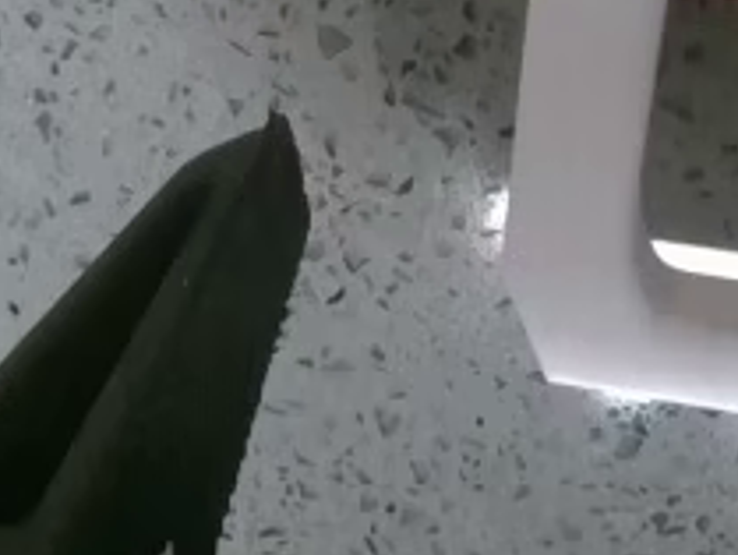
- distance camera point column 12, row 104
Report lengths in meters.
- 0.186 m
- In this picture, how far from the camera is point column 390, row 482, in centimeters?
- 19.3 cm
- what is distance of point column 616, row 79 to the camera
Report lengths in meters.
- 0.122 m
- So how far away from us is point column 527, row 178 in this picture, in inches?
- 5.1 in
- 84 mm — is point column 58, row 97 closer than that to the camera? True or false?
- false
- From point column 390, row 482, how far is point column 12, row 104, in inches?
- 3.2 in
